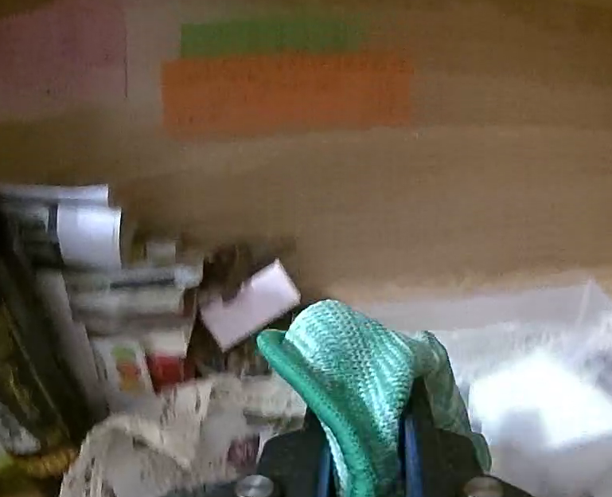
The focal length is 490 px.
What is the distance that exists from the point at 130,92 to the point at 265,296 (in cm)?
19.6

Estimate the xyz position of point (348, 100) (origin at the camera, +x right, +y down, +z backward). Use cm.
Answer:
(3.3, -12.3, -39.3)

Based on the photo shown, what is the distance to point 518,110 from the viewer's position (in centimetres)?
41.6

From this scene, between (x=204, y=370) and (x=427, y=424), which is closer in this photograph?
(x=427, y=424)

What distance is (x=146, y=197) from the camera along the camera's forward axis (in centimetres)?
39.5

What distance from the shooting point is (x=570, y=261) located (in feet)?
1.606

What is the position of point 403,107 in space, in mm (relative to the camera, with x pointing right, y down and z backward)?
(81, -123, -402)

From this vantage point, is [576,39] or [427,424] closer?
[427,424]

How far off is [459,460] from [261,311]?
0.288m

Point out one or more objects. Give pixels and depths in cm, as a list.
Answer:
- green knitted sock (363, 395): 9.8 cm

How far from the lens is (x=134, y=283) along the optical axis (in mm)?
305

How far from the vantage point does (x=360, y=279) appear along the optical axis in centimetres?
45.5

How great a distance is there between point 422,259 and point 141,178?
268mm

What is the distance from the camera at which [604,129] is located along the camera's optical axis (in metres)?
0.434

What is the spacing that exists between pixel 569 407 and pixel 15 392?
357mm

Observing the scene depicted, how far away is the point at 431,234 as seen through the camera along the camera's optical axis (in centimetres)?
45.1

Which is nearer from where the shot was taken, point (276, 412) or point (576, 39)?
point (276, 412)

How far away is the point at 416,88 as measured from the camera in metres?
0.397
